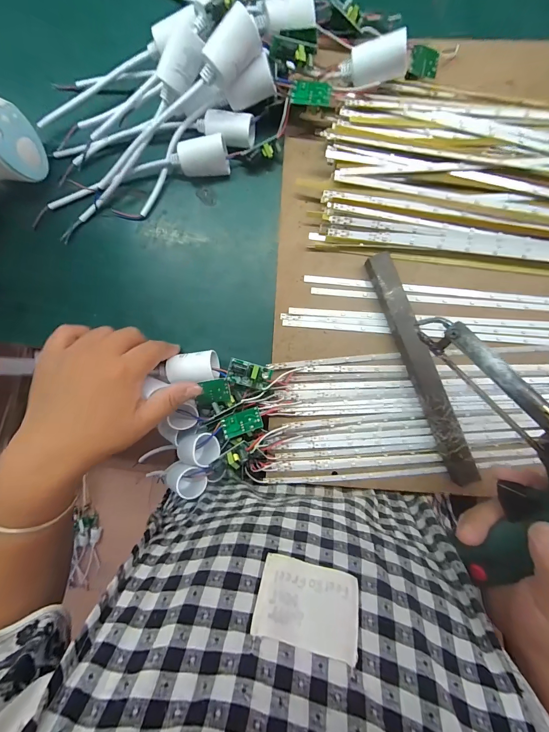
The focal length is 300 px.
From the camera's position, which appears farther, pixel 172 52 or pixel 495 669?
pixel 172 52

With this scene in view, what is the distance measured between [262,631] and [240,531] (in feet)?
0.181

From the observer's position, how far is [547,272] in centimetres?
27.4

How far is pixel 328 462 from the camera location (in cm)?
28.9

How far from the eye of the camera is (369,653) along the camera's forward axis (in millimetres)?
167

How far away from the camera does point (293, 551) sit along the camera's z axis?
0.199 metres

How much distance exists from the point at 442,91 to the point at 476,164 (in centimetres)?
8.0

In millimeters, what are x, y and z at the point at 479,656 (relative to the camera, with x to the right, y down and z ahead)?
(112, 158, 168)

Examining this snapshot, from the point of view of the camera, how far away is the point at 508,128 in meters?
0.250

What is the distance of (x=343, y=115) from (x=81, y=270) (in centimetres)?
28.6

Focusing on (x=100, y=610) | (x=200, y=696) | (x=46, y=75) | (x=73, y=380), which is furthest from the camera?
(x=46, y=75)

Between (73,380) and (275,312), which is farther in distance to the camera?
(275,312)

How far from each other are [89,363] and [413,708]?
0.279 meters

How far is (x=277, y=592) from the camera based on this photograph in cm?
17.9

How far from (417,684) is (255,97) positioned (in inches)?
16.63

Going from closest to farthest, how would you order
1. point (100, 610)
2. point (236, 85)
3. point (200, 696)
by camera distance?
point (200, 696), point (100, 610), point (236, 85)

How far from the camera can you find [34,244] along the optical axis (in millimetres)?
305

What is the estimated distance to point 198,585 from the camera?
0.178 m

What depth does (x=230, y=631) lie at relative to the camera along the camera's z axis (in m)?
0.167

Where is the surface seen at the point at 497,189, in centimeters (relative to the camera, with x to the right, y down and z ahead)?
(19.4, -15.5, 25.5)

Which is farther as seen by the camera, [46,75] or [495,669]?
[46,75]

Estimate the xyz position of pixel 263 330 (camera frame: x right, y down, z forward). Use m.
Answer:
(-0.011, -0.036, 0.294)

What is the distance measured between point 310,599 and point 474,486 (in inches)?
6.57
